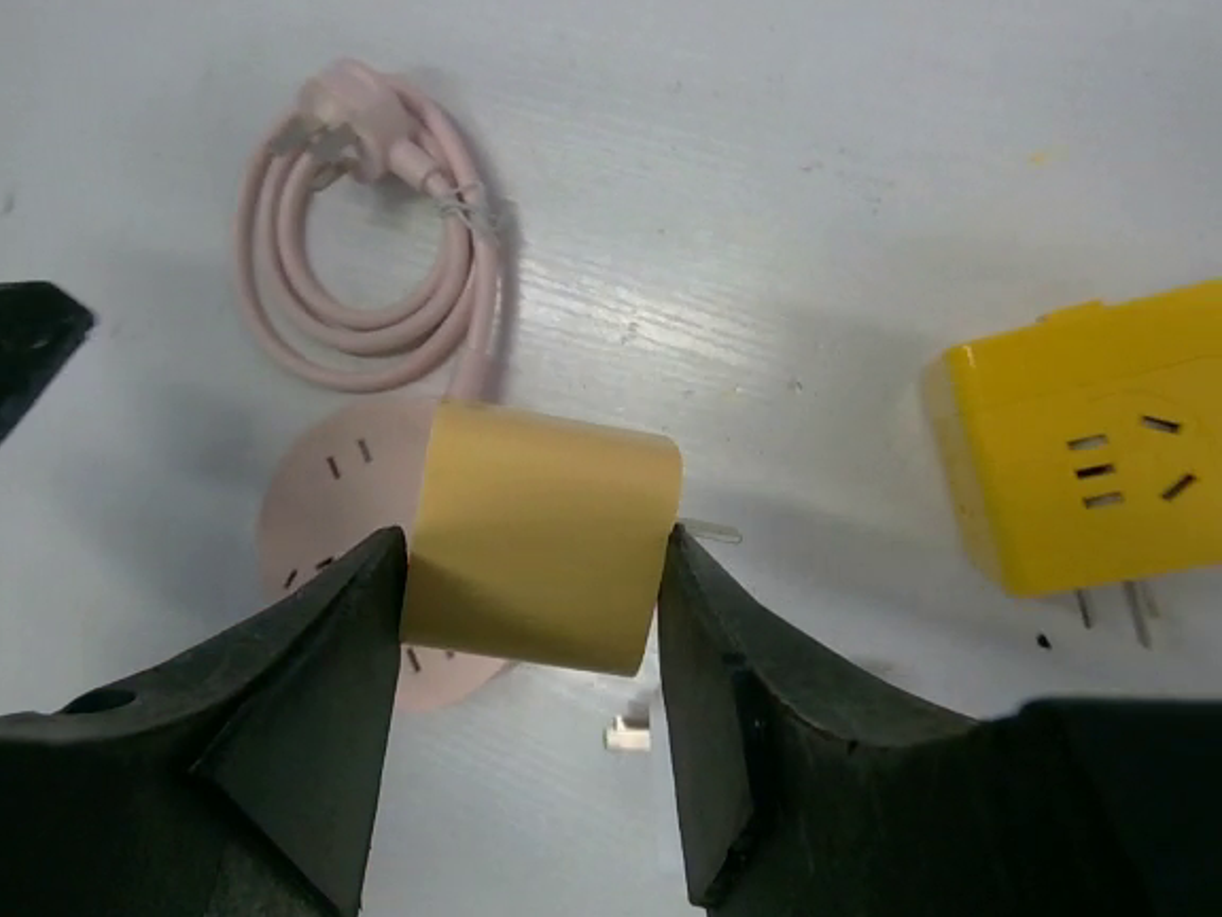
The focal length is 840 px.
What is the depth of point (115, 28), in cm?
32.9
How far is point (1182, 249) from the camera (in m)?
0.223
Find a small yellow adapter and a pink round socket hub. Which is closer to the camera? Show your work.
Small yellow adapter: at (1078, 419), depth ≈ 17.9 cm
Pink round socket hub: at (346, 482), depth ≈ 26.6 cm
Compare the depths: 17.9 < 26.6
Closer: small yellow adapter
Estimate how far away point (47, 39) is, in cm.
33.9
